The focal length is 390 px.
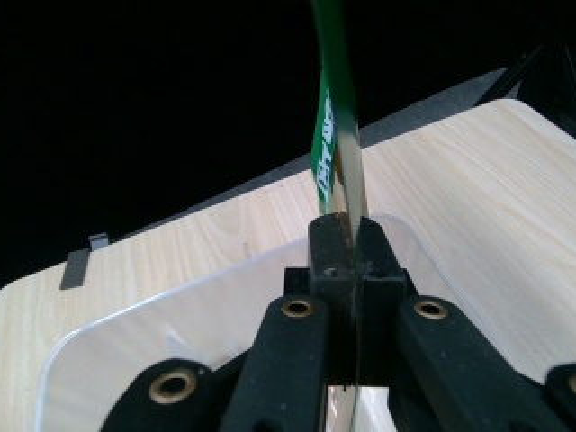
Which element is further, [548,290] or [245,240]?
[245,240]

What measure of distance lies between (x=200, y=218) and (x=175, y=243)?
0.119ft

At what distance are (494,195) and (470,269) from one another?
0.088 meters

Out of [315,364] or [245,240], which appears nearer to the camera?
[315,364]

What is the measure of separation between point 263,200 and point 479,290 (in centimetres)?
22.0

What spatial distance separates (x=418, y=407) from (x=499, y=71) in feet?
4.728

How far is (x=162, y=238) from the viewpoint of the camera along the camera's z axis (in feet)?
1.322

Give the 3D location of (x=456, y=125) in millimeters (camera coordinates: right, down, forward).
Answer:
(190, -102, 433)

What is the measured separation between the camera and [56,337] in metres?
0.350

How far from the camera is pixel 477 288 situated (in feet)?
1.009

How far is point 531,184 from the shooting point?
0.363 metres

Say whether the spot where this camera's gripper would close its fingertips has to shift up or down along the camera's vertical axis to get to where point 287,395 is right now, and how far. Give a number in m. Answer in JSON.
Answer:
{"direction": "down", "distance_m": 0.017}

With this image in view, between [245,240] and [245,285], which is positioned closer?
[245,285]

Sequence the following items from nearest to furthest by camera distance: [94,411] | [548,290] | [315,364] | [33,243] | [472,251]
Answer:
[315,364] → [94,411] → [548,290] → [472,251] → [33,243]

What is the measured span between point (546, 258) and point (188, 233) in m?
0.326

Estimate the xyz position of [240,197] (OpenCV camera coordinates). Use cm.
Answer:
(-5.0, -2.0, 41.9)

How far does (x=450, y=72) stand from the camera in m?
1.127

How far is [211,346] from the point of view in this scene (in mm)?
293

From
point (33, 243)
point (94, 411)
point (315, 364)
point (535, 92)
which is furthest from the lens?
point (535, 92)

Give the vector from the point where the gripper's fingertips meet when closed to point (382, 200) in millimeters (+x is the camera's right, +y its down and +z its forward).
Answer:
(81, -22, 272)

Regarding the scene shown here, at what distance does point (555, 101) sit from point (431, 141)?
1.046 m

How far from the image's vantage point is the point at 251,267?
0.254 m

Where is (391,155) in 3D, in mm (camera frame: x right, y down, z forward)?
(112, -65, 419)

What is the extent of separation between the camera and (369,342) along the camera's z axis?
76 millimetres

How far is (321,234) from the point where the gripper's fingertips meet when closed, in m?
0.018

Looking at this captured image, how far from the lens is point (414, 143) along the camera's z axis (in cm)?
42.6

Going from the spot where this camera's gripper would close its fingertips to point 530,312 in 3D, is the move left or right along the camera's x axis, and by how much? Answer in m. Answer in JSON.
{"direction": "right", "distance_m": 0.171}
